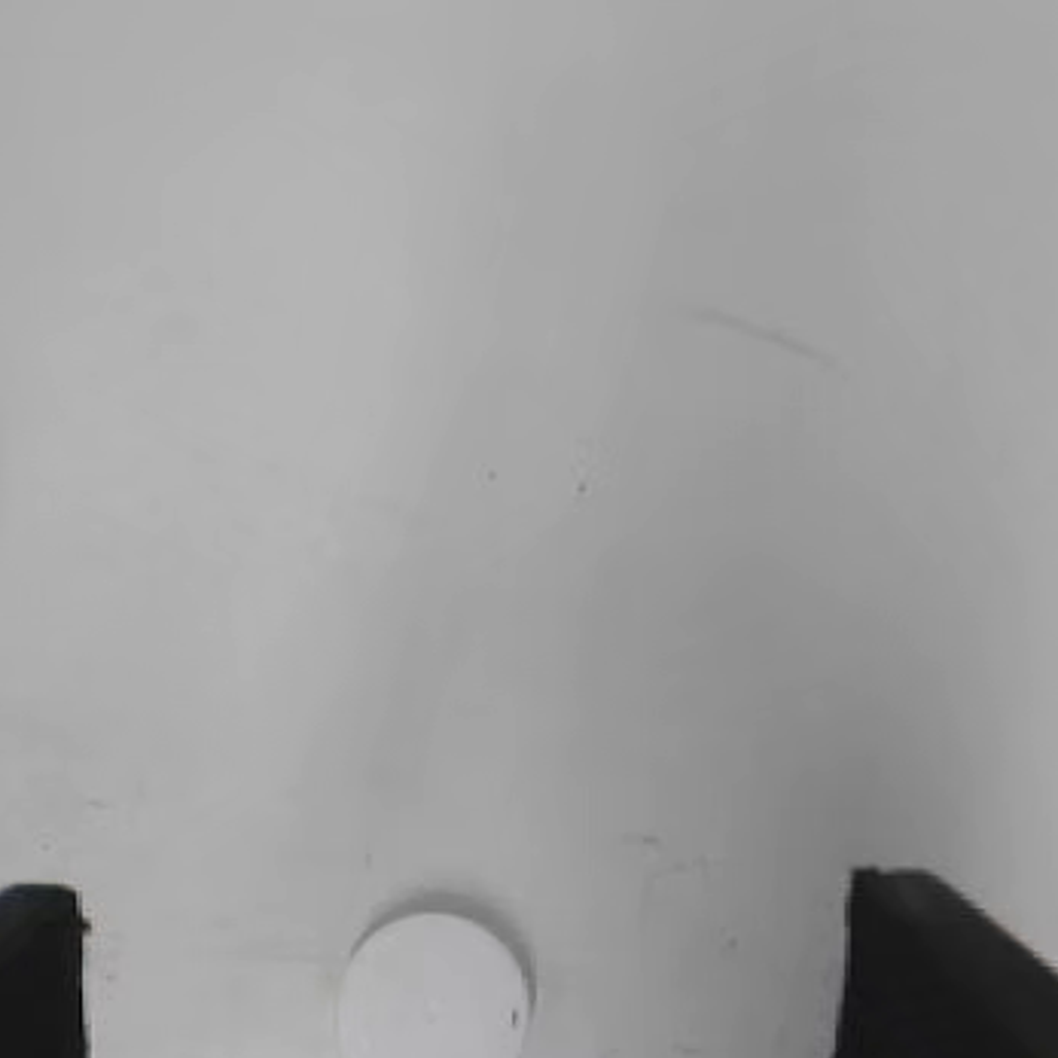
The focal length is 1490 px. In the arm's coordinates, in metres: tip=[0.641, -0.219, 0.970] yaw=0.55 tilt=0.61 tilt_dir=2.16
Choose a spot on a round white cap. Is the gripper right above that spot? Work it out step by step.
Round white cap: pixel (434, 1004)
Going straight down, the gripper lands at: (480, 964)
Error right in the image ≈ -0.009 m
Error up in the image ≈ -0.009 m
Image right, in the arm's axes = (cos(yaw), sin(yaw)) = (cos(0.55), sin(0.55)) = (0.853, 0.523)
Image up, in the arm's axes = (-sin(yaw), cos(yaw)) = (-0.523, 0.853)
Move = error right * image right + error up * image up = -0.009 * (0.853, 0.523) + (-0.009) * (-0.523, 0.853) = (-0.003, -0.012) m
Target = tip + move = (0.641, -0.219) + (-0.003, -0.012) = (0.638, -0.231) m
Distance to move = sqrt((-0.003)^2 + (-0.012)^2) = 0.012 m
Lined up (within 0.02 m)? 0.012 < 0.02, so yes
